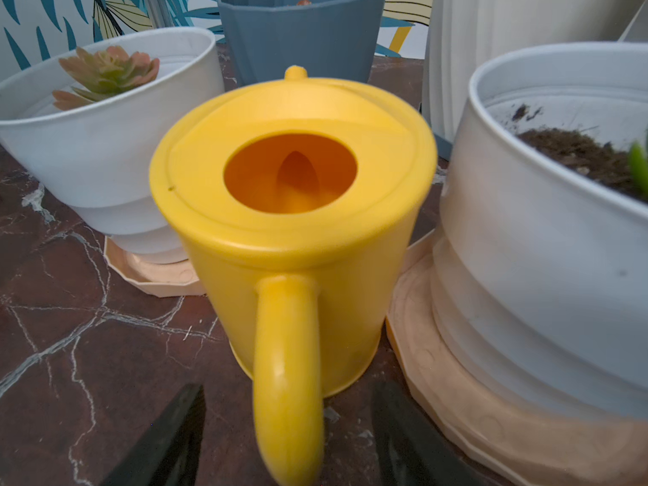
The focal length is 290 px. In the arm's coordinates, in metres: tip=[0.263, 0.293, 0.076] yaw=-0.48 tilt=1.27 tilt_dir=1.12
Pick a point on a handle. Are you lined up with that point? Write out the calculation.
Handle: pixel (284, 378)
Spot straight below the gripper: (288, 396)
Error right in the image: about 0.003 m
Error up in the image: about -0.010 m (measured in the arm's xy plane; from this camera angle, the point appears above the landing spot)
Image right, in the arm's axes = (cos(yaw), sin(yaw)) = (cos(-0.48), sin(-0.48)) = (0.887, -0.462)
Image up, in the arm's axes = (-sin(yaw), cos(yaw)) = (0.462, 0.887)
Move = error right * image right + error up * image up = 0.003 * (0.887, -0.462) + (-0.010) * (0.462, 0.887) = (-0.002, -0.010) m
Goal = tip + move = (0.263, 0.293) + (-0.002, -0.010) = (0.261, 0.283) m
Distance to move = sqrt((-0.002)^2 + (-0.010)^2) = 0.010 m
Lined up (within 0.02 m)? 0.010 < 0.02, so yes
